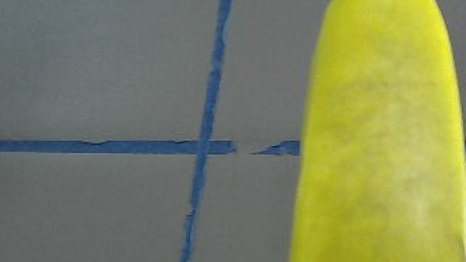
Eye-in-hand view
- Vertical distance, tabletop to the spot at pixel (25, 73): 0.0 inches
